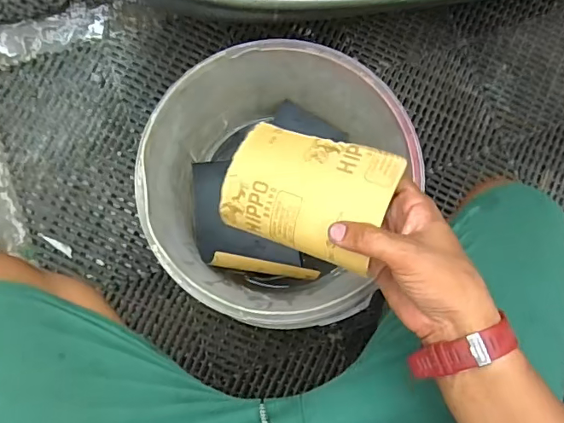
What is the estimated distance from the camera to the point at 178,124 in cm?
55.4

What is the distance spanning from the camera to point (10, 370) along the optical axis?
420 mm

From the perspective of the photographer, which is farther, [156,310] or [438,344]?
[156,310]

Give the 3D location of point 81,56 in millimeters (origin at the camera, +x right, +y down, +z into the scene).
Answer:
(-338, -265, 833)

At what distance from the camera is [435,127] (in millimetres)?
827

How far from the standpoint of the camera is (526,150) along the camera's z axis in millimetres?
831

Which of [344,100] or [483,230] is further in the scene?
[344,100]

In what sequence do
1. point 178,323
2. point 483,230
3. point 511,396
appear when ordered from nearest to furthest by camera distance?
1. point 511,396
2. point 483,230
3. point 178,323

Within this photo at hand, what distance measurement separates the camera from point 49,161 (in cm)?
81.3

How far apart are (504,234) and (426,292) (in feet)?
0.667

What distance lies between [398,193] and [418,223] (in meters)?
0.034

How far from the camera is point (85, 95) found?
0.823 metres

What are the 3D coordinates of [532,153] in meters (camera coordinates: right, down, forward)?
(0.453, -0.105, 0.829)

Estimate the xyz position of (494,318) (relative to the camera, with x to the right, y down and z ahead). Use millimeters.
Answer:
(154, 77, 339)

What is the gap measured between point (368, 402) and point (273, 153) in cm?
25.1

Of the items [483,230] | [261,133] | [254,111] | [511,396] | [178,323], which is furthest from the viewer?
[178,323]

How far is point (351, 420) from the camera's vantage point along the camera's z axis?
1.476 feet

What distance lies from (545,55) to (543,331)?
23.68 inches

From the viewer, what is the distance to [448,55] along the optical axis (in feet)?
2.761

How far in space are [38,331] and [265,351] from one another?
16.23 inches

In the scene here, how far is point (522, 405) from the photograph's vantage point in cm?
32.5

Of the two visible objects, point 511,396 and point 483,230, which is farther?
point 483,230

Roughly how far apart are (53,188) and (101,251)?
0.130 meters
